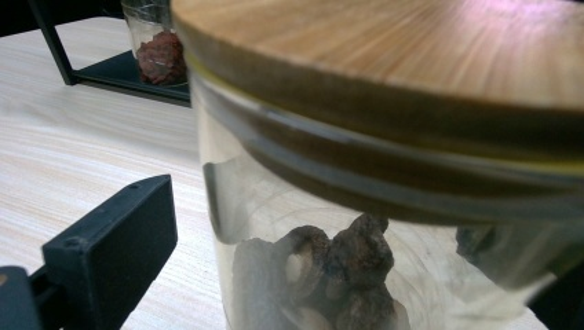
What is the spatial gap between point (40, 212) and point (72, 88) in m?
0.211

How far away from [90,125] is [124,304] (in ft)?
0.944

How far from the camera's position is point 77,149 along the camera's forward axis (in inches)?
10.32

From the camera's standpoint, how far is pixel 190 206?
21.8cm

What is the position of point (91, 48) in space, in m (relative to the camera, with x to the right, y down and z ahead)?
(-0.311, -0.183, 0.462)

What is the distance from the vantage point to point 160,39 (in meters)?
0.313

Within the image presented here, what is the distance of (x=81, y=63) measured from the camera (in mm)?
414

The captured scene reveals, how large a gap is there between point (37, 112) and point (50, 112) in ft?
0.039

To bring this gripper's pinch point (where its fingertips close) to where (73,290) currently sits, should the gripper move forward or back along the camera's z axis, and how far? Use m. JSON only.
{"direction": "back", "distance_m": 0.056}

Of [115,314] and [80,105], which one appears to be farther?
[80,105]

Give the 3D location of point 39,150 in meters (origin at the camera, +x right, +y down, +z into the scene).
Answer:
(-0.218, -0.013, 0.257)

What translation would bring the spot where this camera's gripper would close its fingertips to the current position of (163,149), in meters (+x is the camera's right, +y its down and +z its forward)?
(-0.125, -0.023, 0.158)

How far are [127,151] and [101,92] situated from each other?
135 mm

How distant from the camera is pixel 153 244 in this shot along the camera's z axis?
0.249 feet

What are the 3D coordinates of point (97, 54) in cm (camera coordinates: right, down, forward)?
(-29.2, -16.8, 44.6)

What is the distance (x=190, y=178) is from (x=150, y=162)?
0.136ft

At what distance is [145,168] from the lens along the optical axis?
0.248m

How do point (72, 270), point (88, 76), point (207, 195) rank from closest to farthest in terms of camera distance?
point (72, 270) < point (207, 195) < point (88, 76)

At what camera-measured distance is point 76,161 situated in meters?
0.250

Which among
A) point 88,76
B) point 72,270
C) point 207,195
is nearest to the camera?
point 72,270

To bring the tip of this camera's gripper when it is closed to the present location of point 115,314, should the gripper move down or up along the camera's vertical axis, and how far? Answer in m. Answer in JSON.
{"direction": "down", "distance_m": 0.023}

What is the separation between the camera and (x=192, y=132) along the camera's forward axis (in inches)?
11.64

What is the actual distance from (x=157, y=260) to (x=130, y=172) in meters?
0.192

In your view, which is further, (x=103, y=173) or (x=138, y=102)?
(x=138, y=102)

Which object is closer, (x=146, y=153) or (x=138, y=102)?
(x=146, y=153)

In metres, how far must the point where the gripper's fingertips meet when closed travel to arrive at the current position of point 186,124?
0.233

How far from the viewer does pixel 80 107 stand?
1.043 feet
